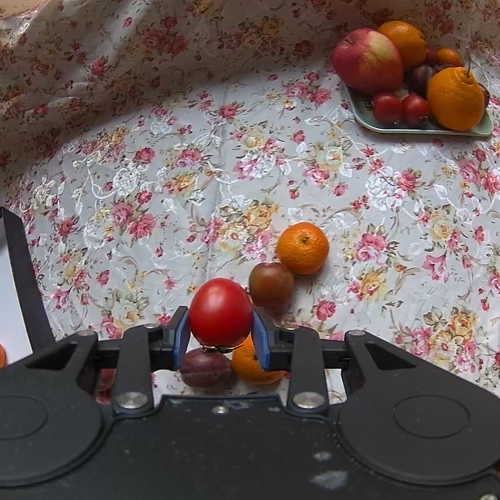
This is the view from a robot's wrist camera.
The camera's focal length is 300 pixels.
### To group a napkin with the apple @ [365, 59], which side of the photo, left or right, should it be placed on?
right

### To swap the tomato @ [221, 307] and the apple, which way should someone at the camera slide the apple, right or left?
left

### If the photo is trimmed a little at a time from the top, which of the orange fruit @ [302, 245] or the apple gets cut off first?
the apple

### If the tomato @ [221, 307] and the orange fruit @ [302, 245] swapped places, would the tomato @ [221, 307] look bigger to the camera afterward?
no

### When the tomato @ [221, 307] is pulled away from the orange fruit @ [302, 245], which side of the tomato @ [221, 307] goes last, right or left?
right

